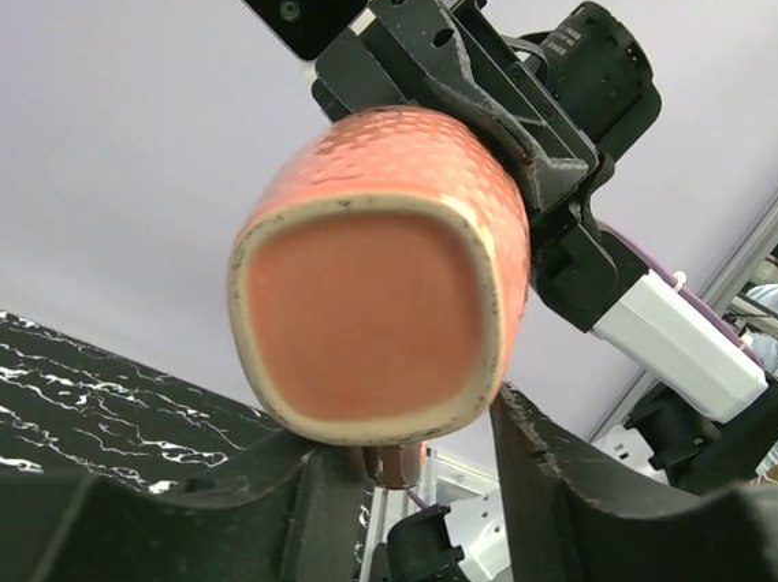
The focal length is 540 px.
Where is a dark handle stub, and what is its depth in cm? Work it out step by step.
Location: (397, 466)
Edge pixels: (365, 470), (423, 465)
Apparent size = sqrt((423 - 365)^2 + (470 - 465)^2) = 58 px
Real size ≈ 1.3 cm
Depth = focal length * real size / apparent size = 540 * 1.3 / 58 = 12.1 cm
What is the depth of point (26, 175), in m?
0.643
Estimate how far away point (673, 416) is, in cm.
45.5
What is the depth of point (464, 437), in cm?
82.9
